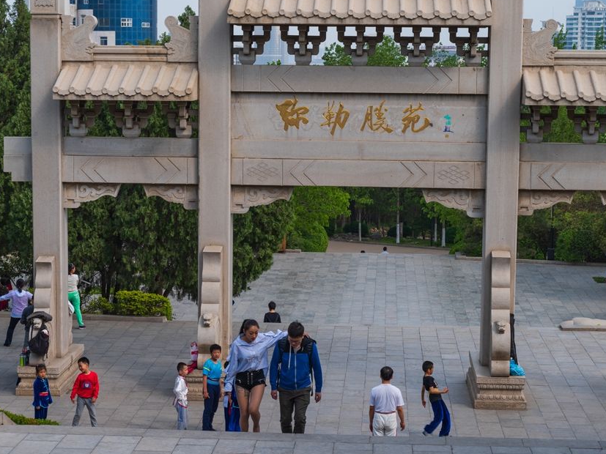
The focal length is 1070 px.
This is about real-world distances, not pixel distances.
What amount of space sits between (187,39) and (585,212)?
21.2 m

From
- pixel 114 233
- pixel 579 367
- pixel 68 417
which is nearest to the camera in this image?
pixel 68 417

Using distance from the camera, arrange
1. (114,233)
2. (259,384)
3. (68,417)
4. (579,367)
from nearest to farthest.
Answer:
(259,384), (68,417), (579,367), (114,233)

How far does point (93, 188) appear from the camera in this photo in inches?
597

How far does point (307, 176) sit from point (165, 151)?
2014 mm

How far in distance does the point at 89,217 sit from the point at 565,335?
9.33 meters

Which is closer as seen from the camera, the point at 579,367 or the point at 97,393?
the point at 97,393

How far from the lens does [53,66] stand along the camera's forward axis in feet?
48.7

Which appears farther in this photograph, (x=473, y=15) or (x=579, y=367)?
(x=579, y=367)

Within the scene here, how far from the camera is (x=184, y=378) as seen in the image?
1296 centimetres

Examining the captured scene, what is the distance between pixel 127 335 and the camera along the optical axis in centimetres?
1850

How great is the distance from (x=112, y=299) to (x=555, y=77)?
39.8 feet

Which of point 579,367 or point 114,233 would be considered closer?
point 579,367

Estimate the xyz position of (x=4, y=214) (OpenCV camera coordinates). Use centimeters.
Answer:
(-614, -26, 2217)

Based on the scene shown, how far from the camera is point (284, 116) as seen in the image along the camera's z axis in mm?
14749

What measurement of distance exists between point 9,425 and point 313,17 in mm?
6495

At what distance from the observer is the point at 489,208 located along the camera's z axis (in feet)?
47.8

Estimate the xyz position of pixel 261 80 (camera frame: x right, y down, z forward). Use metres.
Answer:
(-0.56, -2.00, 14.69)

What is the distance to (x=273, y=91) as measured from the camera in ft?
48.1

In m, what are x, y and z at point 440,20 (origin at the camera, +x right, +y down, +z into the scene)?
(1.80, -2.69, 13.98)

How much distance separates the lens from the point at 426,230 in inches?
2051

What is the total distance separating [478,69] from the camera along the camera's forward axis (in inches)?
570

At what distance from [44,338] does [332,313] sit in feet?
36.5
